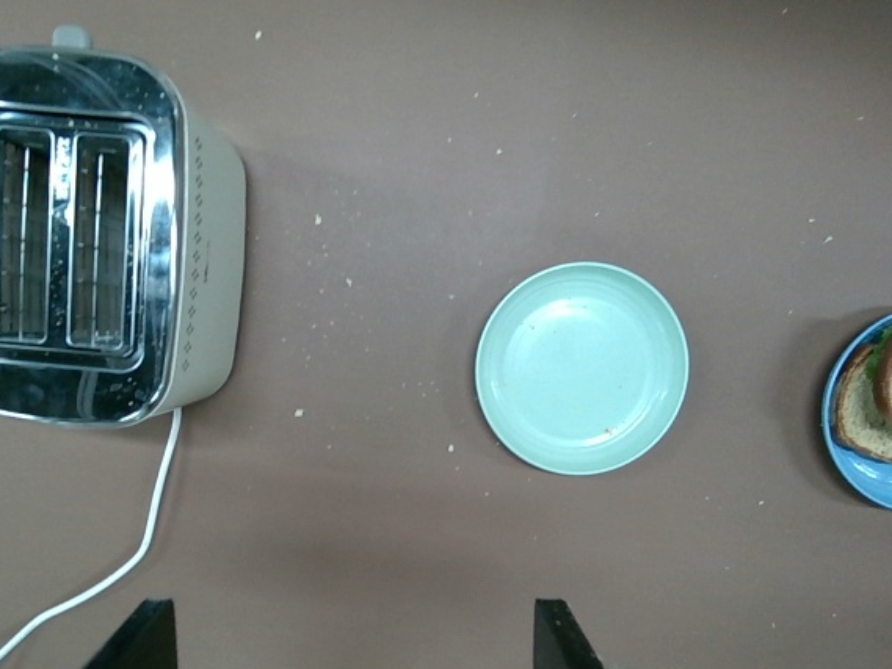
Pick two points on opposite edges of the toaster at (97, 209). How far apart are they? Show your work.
Actual size ≈ 24.1 cm
Edges: (97, 52), (97, 423)
Size in pixels = 423 - 52 = 371 px
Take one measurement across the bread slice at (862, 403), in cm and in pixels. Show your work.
Actual size ≈ 10.3 cm
Edges: (862, 347), (862, 455)
Size in pixels = 455 - 347 = 108 px
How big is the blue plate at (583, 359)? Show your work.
Actual size ≈ 19.7 cm
Edges: (475, 368), (687, 368)
Size in pixels = 687 - 475 = 212 px
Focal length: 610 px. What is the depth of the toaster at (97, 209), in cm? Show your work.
Depth = focal length × actual size / size in pixels = 610 × 24.1 / 371 = 39.6 cm
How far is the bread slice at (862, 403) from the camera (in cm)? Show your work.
Depth = focal length × actual size / size in pixels = 610 × 10.3 / 108 = 58.2 cm
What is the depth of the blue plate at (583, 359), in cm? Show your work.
Depth = focal length × actual size / size in pixels = 610 × 19.7 / 212 = 56.7 cm
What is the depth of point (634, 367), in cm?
57.3
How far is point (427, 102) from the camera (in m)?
0.559
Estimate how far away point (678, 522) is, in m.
0.595
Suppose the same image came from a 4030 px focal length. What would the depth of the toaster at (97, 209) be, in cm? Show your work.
Depth = focal length × actual size / size in pixels = 4030 × 24.1 / 371 = 261.8 cm
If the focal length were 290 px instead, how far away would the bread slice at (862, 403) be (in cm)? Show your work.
Depth = focal length × actual size / size in pixels = 290 × 10.3 / 108 = 27.7 cm
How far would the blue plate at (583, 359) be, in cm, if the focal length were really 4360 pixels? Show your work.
Depth = focal length × actual size / size in pixels = 4360 × 19.7 / 212 = 405.2 cm
